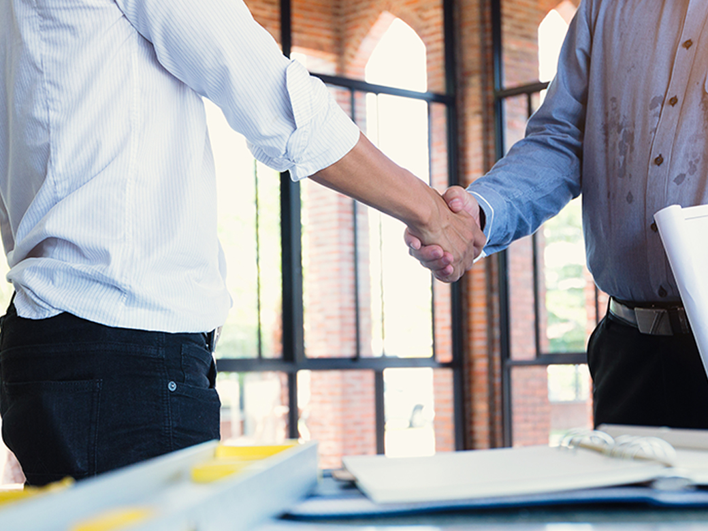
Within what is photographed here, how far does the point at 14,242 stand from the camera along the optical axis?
1.46m

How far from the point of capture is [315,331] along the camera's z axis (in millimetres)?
6479

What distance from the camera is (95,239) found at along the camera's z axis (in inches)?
48.6

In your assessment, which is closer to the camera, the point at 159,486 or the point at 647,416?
the point at 159,486

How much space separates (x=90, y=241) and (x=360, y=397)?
5.46 meters

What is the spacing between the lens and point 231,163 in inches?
244

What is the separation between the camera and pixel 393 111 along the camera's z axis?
22.5 feet

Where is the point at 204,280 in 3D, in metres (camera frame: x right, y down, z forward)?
(-0.21, 0.02, 1.34)

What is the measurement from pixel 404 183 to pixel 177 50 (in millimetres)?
537

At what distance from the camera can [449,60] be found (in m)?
7.08

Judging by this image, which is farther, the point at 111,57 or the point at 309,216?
the point at 309,216

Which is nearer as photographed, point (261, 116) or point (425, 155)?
point (261, 116)

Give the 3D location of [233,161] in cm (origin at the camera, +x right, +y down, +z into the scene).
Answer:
(-80, -69, 620)

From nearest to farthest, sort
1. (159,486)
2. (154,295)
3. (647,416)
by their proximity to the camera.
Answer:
(159,486) < (154,295) < (647,416)

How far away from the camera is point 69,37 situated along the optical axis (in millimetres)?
1300

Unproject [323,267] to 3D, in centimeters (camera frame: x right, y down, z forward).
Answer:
(-22, 2, 662)

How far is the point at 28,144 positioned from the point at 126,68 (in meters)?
0.18

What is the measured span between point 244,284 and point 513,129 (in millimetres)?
2352

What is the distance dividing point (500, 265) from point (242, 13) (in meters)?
5.67

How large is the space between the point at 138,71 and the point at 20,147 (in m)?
0.21

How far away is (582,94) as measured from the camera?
5.67ft

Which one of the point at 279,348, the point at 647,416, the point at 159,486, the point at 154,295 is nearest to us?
the point at 159,486

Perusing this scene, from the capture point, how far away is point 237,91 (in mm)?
1369
